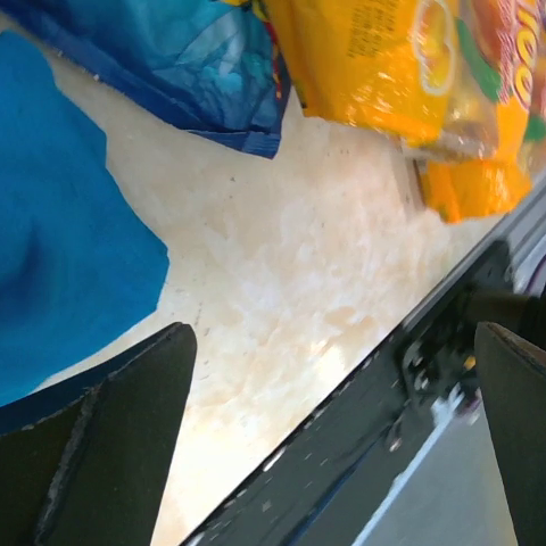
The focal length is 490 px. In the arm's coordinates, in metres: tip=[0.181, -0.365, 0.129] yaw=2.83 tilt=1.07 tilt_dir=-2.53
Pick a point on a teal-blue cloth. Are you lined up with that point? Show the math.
Teal-blue cloth: at (5, 261)
Spot straight below the gripper: (151, 300)
Error right in the image ≈ -0.072 m
Error up in the image ≈ 0.025 m
Image right, in the arm's axes = (cos(yaw), sin(yaw)) = (cos(2.83), sin(2.83)) = (-0.952, 0.307)
Image up, in the arm's axes = (-sin(yaw), cos(yaw)) = (-0.307, -0.952)
Move = error right × image right + error up × image up = -0.072 × (-0.952, 0.307) + 0.025 × (-0.307, -0.952) = (0.061, -0.046) m
Target = tip + move = (0.181, -0.365) + (0.061, -0.046) = (0.242, -0.411) m
Length of the move = √(0.061² + (-0.046)²) = 0.076 m
Lined up (within 0.02 m)? 0.076 ≥ 0.02, so no
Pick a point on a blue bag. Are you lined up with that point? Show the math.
Blue bag: at (179, 51)
Spot straight below the gripper: (151, 300)
Error right in the image ≈ -0.003 m
Error up in the image ≈ 0.102 m
Image right, in the arm's axes = (cos(yaw), sin(yaw)) = (cos(2.83), sin(2.83)) = (-0.952, 0.307)
Image up, in the arm's axes = (-sin(yaw), cos(yaw)) = (-0.307, -0.952)
Move = error right × image right + error up × image up = -0.003 × (-0.952, 0.307) + 0.102 × (-0.307, -0.952) = (-0.028, -0.098) m
Target = tip + move = (0.181, -0.365) + (-0.028, -0.098) = (0.153, -0.463) m
Length of the move = √((-0.028)² + (-0.098)²) = 0.102 m
Lined up (within 0.02 m)? 0.102 ≥ 0.02, so no
